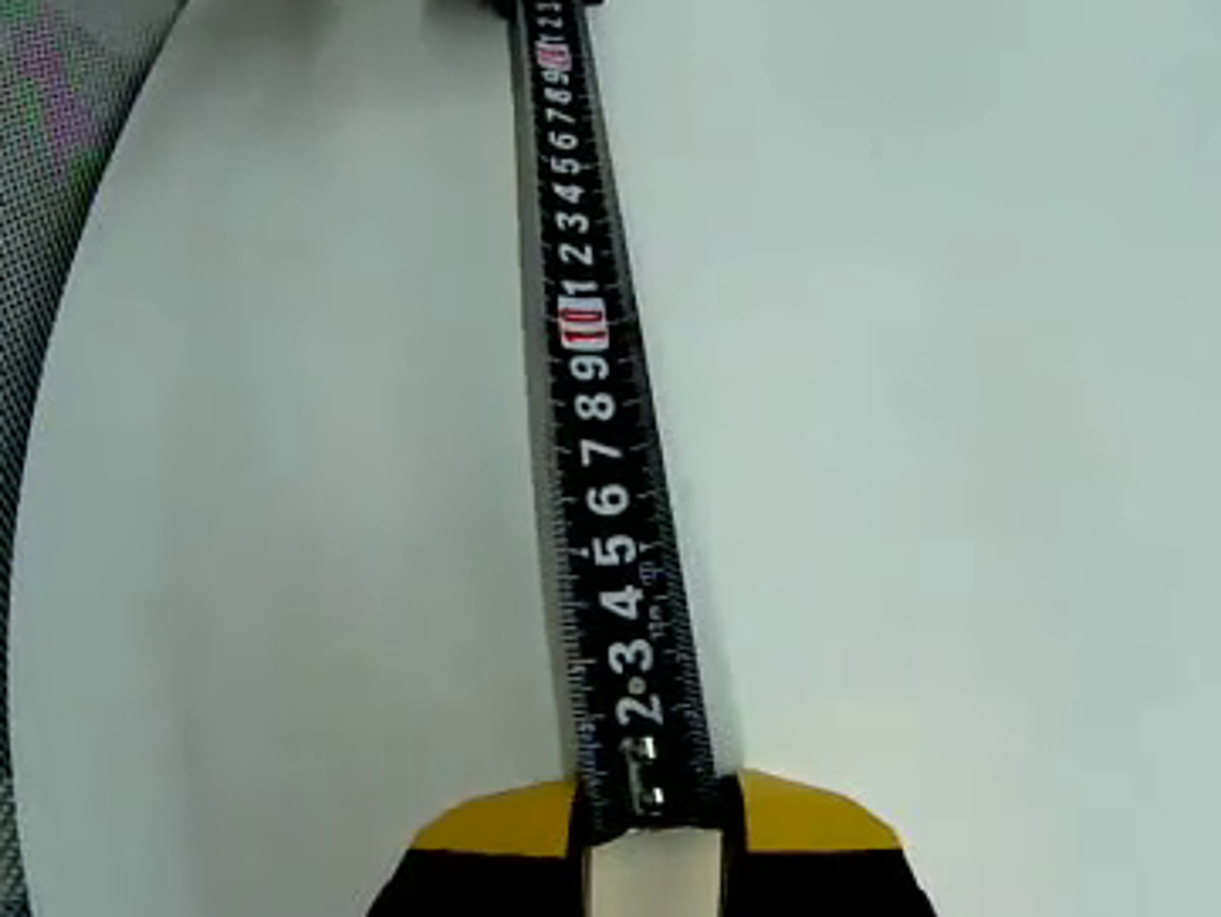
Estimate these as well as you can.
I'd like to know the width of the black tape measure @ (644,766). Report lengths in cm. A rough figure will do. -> 2 cm
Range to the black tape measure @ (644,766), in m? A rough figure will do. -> 0.11 m
